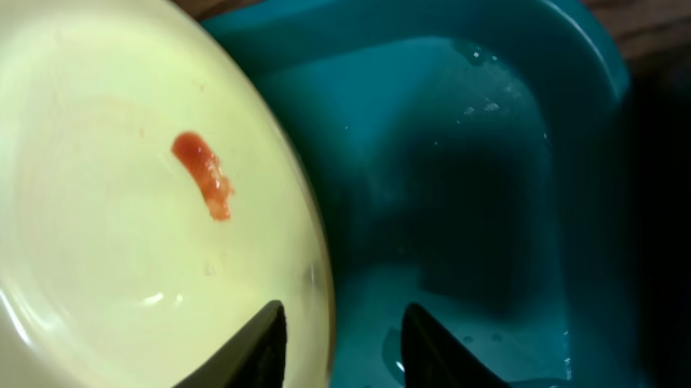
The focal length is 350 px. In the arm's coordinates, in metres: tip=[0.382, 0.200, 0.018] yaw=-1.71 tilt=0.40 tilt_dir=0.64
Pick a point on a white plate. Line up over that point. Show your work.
White plate: pixel (137, 279)
Going straight down, the gripper lands at: (361, 288)
Offset right in the picture ≈ -0.085 m
Offset up in the picture ≈ -0.004 m
Picture right, in the arm's axes = (cos(yaw), sin(yaw)) = (cos(-1.71), sin(-1.71)) = (-0.139, -0.990)
Picture up, in the arm's axes = (-sin(yaw), cos(yaw)) = (0.990, -0.139)
Move = offset right × picture right + offset up × picture up = -0.085 × (-0.139, -0.990) + (-0.004) × (0.990, -0.139) = (0.008, 0.085) m
Target = tip + move = (0.382, 0.200) + (0.008, 0.085) = (0.390, 0.285) m
Length of the move = √(0.008² + 0.085²) = 0.085 m
Lined up to begin with (within 0.02 m)? 0.085 ≥ 0.02, so no
